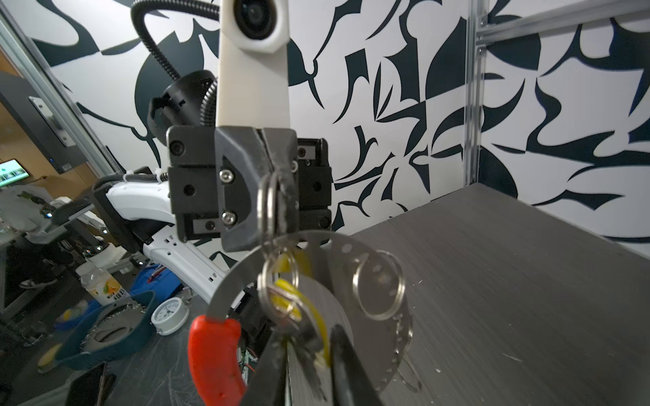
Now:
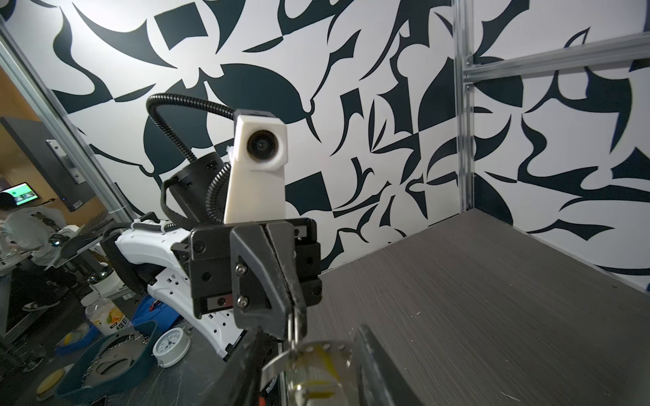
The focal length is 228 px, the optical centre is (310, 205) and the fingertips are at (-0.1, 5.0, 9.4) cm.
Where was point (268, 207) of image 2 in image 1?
[268, 112]
